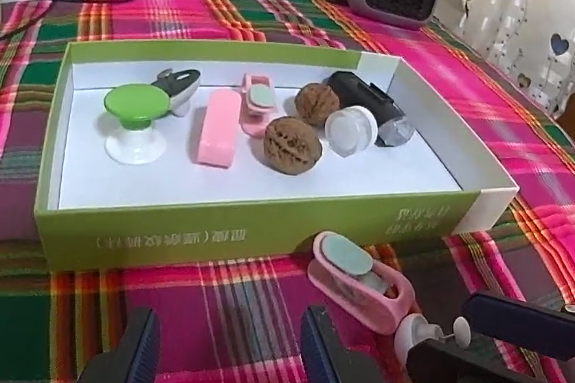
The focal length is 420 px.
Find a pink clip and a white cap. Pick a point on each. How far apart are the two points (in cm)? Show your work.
Pink clip: at (223, 106), depth ≈ 22.0 cm
White cap: at (350, 128), depth ≈ 23.3 cm
Difference across the image ≈ 7.3 cm
Depth difference = 23.3 − 22.0 = 1.3 cm
Total distance = √(difference across the image² + depth difference²) = √(7.3² + 1.3²) = 7.4 cm
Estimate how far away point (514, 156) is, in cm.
28.5
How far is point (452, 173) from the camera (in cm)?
24.8
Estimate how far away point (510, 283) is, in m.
0.194
